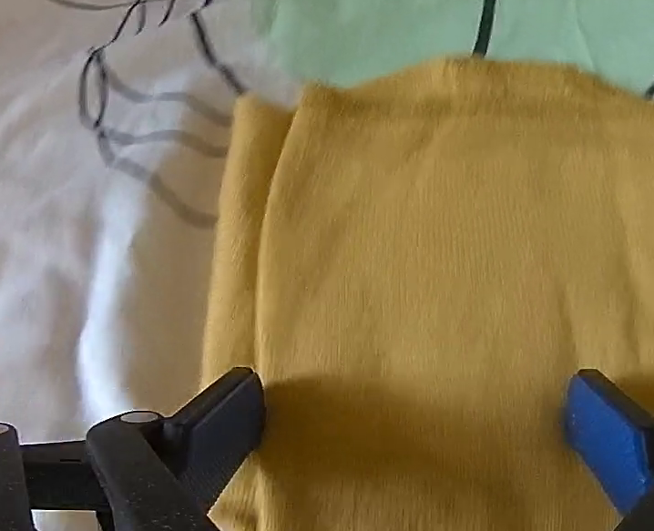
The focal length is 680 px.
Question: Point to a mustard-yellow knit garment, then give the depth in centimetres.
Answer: (607,258), 16.6 cm

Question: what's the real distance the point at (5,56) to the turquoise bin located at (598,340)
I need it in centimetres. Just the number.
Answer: Not in the image

